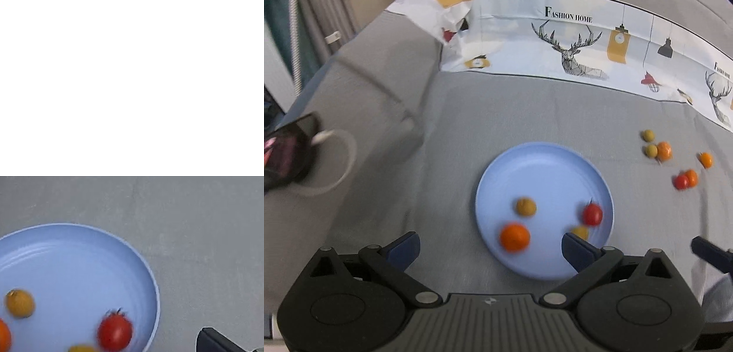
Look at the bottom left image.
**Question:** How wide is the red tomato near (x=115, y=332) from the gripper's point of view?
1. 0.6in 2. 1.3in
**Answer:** 2

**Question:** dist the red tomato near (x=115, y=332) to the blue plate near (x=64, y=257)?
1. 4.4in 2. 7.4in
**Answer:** 1

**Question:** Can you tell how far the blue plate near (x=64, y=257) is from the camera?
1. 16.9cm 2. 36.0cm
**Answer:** 2

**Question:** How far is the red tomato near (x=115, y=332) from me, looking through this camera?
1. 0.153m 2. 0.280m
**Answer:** 2

